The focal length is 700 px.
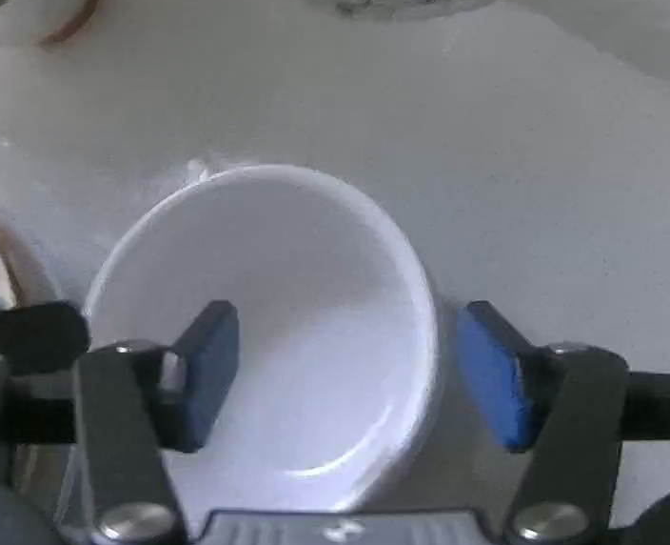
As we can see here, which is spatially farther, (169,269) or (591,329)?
(591,329)

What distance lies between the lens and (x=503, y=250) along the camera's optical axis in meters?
0.248

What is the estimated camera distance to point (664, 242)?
0.229 m

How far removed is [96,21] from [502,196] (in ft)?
0.819

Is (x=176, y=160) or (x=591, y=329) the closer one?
(x=591, y=329)

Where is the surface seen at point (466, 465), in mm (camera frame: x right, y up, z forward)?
(44, -67, 231)

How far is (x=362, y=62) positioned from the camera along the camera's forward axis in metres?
0.292

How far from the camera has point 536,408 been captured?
0.094 metres

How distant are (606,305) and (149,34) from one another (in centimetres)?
26.0

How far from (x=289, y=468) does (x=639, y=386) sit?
0.484 ft

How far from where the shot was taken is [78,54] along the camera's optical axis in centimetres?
35.5

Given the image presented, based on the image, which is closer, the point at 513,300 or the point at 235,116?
the point at 513,300

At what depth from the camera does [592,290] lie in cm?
23.3

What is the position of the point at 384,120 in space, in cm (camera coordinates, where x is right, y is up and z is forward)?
(2.0, 6.2, 28.0)

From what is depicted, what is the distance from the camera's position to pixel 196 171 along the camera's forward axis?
0.303m

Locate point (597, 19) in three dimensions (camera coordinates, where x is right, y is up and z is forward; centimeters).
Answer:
(11.0, 10.2, 26.2)

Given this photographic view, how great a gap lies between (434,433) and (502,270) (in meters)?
0.063

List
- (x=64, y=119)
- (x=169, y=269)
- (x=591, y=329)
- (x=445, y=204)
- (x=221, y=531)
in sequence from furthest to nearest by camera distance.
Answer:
(x=64, y=119)
(x=445, y=204)
(x=591, y=329)
(x=169, y=269)
(x=221, y=531)

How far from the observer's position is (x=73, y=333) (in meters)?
0.175

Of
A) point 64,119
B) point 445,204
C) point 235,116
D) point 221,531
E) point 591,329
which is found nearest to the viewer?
point 221,531

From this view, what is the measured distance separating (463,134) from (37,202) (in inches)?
8.37

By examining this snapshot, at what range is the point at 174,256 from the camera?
7.99 inches

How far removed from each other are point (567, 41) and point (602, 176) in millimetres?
62
